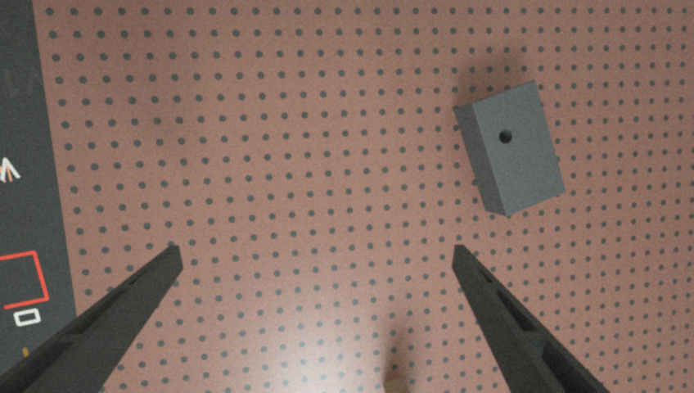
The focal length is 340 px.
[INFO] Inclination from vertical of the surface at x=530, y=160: 90°
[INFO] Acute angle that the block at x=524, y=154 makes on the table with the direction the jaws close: 70°
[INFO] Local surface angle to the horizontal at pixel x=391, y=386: 90°
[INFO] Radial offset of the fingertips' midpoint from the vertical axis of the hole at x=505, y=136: 11 cm
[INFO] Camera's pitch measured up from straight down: 9°
